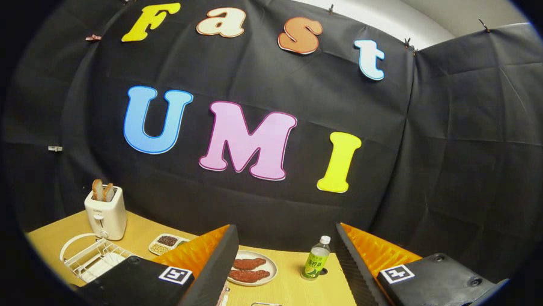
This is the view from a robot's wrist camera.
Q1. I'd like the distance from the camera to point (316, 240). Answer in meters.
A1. It's 0.81m away.

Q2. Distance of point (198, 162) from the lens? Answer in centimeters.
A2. Maybe 74cm.

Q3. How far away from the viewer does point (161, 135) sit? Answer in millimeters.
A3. 714mm, roughly.

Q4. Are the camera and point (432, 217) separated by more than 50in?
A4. no

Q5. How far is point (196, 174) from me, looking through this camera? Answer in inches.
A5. It's 29in away.

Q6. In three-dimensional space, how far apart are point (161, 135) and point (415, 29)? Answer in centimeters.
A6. ~168cm

